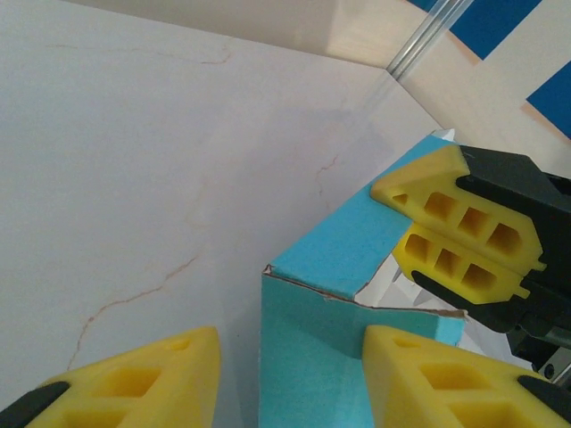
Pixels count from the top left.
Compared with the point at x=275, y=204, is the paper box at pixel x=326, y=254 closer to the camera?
yes
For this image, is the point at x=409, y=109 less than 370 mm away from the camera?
no
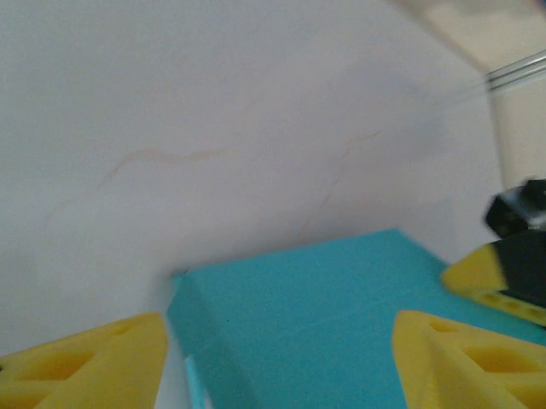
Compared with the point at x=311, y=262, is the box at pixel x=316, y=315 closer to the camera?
yes
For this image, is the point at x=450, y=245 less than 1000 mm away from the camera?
yes
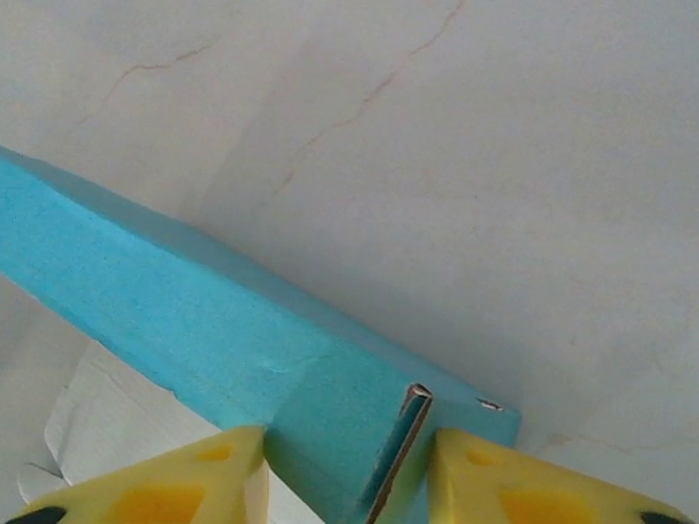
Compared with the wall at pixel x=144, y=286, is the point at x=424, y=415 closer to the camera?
yes
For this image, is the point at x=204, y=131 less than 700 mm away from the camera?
yes
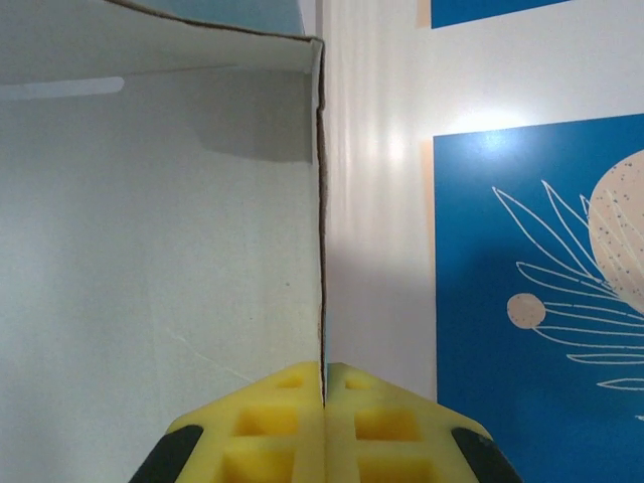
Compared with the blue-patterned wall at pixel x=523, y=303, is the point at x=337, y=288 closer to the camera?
no
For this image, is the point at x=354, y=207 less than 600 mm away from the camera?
yes
